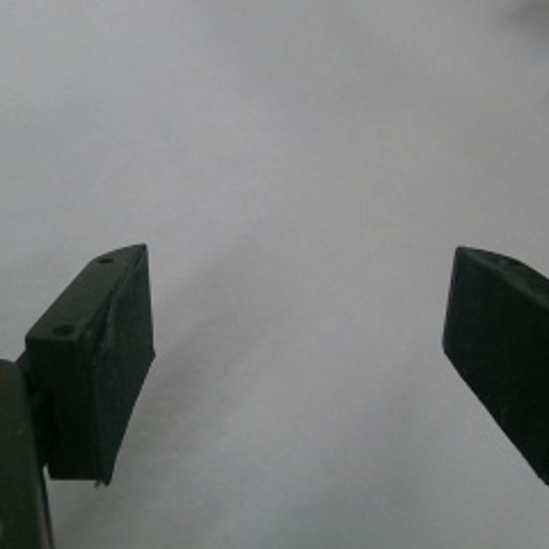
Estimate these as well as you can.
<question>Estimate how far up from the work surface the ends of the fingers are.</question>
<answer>4.4 cm.</answer>
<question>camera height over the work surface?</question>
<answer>13.9 cm.</answer>
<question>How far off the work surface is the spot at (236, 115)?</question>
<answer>0.0 cm.</answer>
